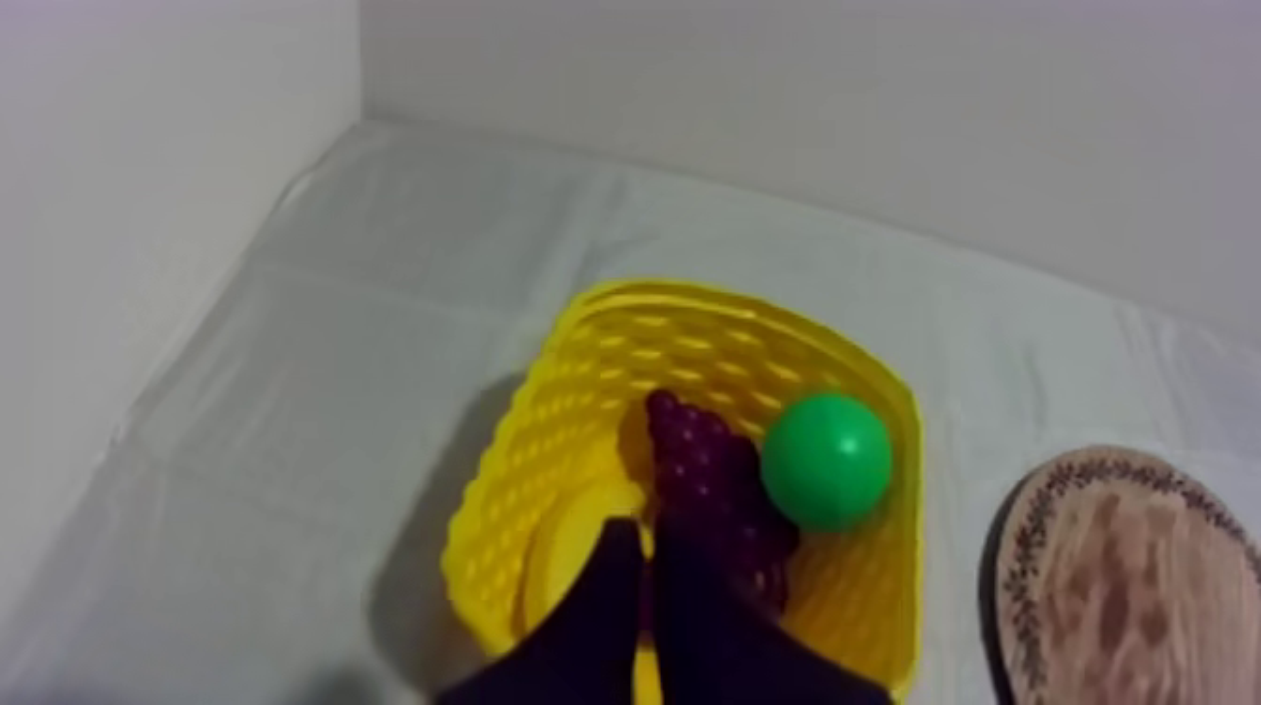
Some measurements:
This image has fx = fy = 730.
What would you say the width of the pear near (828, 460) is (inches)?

2.5 in

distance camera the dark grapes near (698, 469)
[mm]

375 mm

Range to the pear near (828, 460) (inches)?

13.2 in

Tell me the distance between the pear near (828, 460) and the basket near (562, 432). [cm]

14.0 cm

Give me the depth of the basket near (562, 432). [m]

0.384 m

